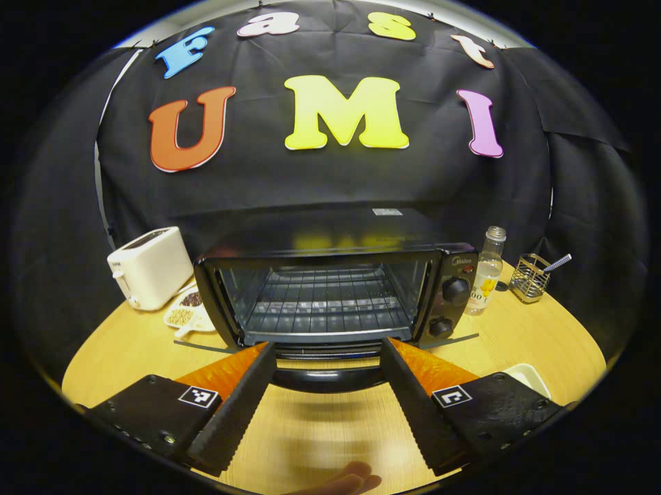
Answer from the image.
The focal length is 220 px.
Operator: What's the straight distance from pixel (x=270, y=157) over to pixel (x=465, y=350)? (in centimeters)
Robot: Roughly 63.3cm.
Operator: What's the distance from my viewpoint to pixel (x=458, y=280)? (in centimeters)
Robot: Roughly 21.7cm.
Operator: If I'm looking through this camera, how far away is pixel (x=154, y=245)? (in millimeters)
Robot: Roughly 365mm.
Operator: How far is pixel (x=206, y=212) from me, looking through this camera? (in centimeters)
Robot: Roughly 53.4cm.
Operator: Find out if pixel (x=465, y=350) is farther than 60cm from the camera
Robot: No.
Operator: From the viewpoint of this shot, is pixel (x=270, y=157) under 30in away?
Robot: Yes.
